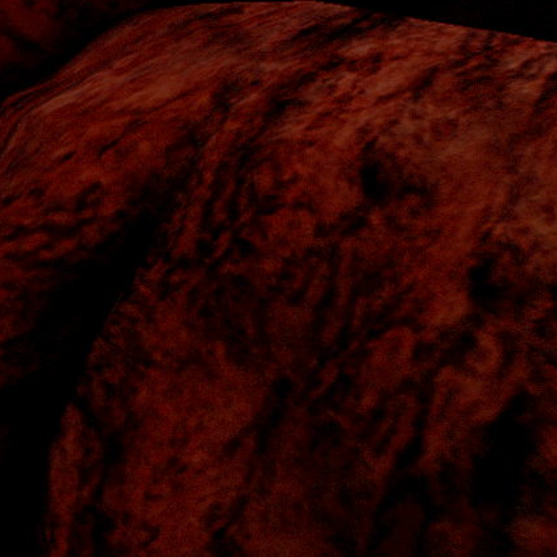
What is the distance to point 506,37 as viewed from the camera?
8.90 feet

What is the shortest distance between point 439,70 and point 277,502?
227 centimetres

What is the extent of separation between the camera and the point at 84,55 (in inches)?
144

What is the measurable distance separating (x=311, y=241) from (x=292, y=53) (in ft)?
4.96

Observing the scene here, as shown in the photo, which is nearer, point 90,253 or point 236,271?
point 236,271

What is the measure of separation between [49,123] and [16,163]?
0.33 metres

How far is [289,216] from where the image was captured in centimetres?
183

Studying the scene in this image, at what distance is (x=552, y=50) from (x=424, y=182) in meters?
1.21

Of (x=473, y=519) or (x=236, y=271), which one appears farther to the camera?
(x=236, y=271)

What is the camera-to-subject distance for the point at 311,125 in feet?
6.73

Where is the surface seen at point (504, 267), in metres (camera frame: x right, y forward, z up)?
(0.80, 1.62, 0.03)

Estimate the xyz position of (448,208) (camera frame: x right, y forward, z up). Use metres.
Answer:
(0.68, 1.84, 0.28)

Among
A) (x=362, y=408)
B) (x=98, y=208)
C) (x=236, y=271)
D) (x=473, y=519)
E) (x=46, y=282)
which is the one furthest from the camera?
(x=98, y=208)

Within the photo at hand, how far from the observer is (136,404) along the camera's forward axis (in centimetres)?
171

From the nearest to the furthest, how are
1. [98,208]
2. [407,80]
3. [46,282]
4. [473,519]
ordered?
[473,519] < [46,282] < [98,208] < [407,80]

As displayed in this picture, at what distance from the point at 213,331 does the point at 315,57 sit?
187 cm

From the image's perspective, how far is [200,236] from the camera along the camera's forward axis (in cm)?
181

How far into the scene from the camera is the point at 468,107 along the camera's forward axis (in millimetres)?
2109

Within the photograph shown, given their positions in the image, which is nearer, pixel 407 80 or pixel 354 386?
pixel 354 386

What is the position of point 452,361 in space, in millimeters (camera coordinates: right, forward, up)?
(589, 1527, -291)

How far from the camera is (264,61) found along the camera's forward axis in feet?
8.70

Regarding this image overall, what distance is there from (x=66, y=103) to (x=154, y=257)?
1522mm

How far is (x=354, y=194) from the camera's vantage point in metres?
1.93
